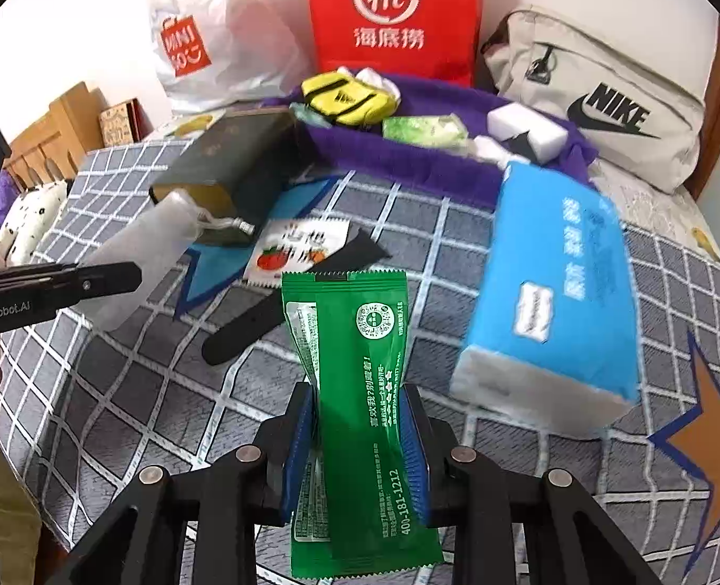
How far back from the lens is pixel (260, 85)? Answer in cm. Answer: 38.8 centimeters.
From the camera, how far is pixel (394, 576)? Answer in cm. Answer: 10.6 centimeters.
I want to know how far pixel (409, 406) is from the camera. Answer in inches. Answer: 3.9 inches.
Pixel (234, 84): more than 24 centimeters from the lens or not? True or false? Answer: True.
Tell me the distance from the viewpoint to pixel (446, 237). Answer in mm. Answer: 229 millimeters.
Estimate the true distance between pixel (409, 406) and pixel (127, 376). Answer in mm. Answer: 184 millimeters.
